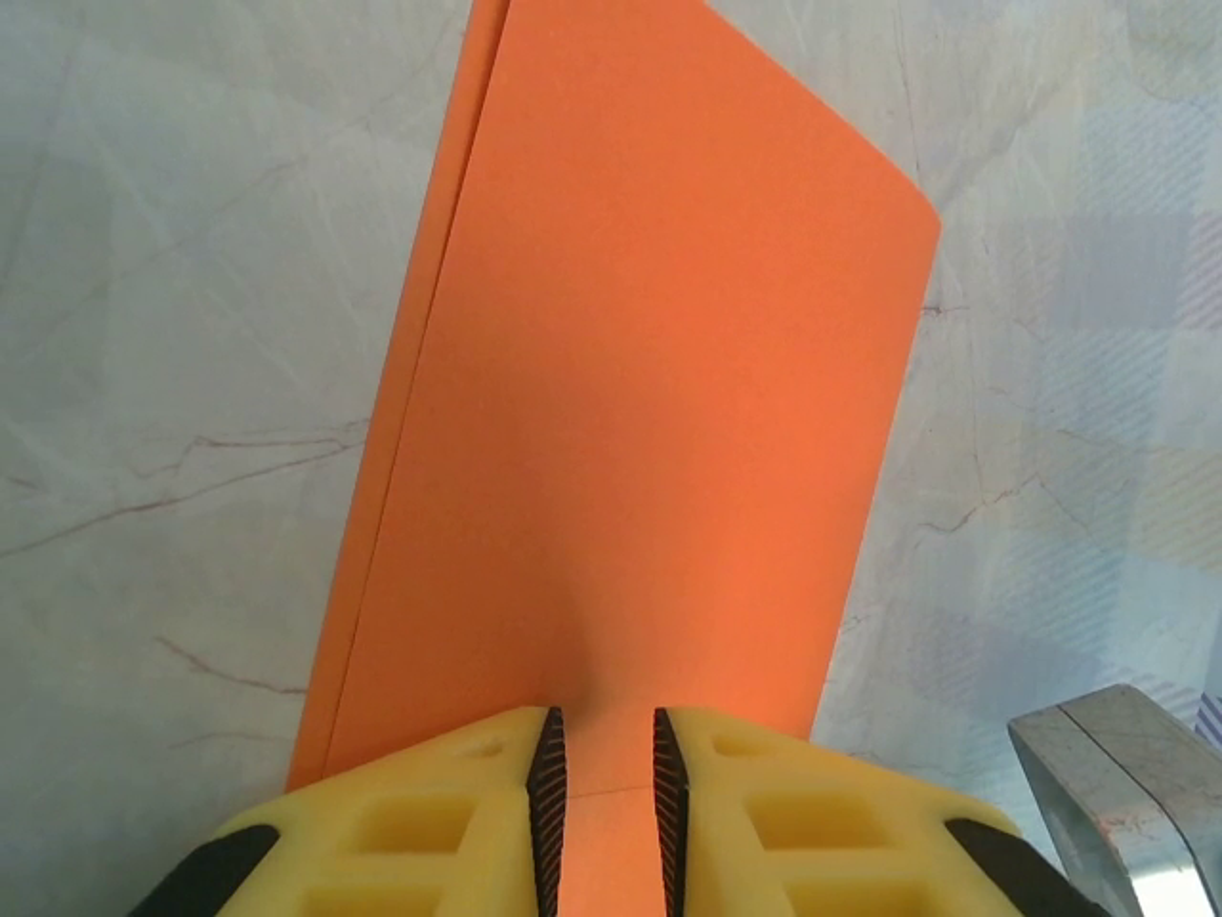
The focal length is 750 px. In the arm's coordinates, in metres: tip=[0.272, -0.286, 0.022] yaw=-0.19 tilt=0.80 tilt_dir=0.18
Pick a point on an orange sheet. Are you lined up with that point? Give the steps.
Orange sheet: pixel (613, 501)
Going straight down, the gripper lands at: (575, 726)
Error right in the image ~ 0.007 m
Error up in the image ~ 0.029 m
Image right, in the arm's axes = (cos(yaw), sin(yaw)) = (cos(-0.19), sin(-0.19)) = (0.982, -0.189)
Image up, in the arm's axes = (-sin(yaw), cos(yaw)) = (0.189, 0.982)
Move = error right * image right + error up * image up = 0.007 * (0.982, -0.189) + 0.029 * (0.189, 0.982) = (0.012, 0.027) m
New position = tip + move = (0.272, -0.286) + (0.012, 0.027) = (0.284, -0.259) m
Length of the move = sqrt(0.012**2 + 0.027**2) = 0.030 m
Lined up (within 0.02 m)? 0.030 >= 0.02, so no
